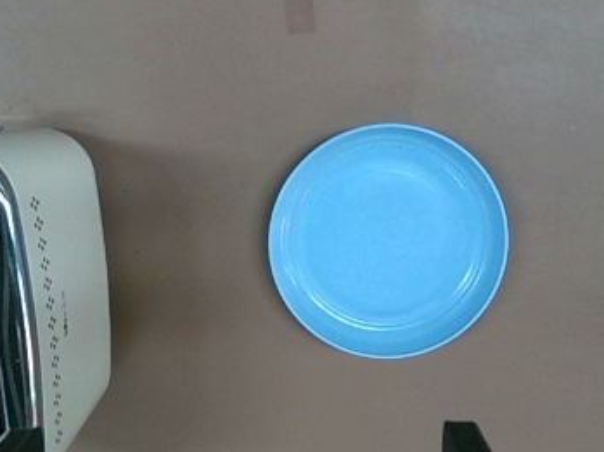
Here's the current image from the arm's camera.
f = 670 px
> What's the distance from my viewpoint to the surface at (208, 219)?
About 577 millimeters
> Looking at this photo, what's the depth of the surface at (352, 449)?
About 617 millimeters
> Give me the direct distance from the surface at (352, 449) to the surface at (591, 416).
About 217 millimeters
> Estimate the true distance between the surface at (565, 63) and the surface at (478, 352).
About 260 millimeters
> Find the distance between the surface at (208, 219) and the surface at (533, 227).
About 280 millimeters
